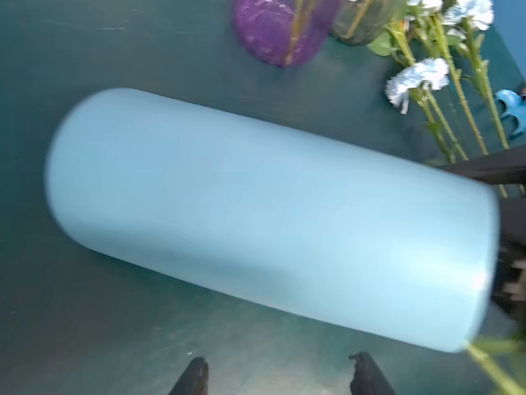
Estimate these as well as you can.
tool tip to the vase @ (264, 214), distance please Approximately 52 mm
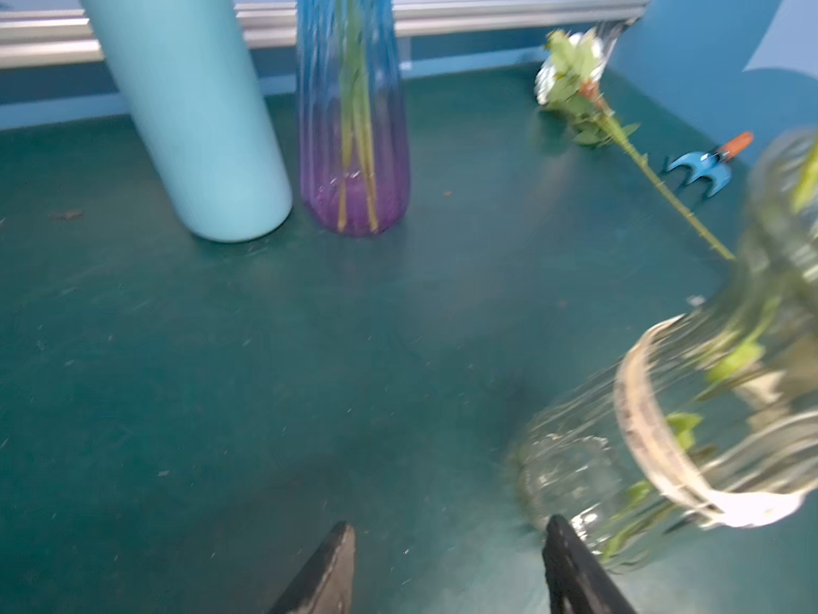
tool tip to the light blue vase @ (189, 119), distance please Approximately 282 mm
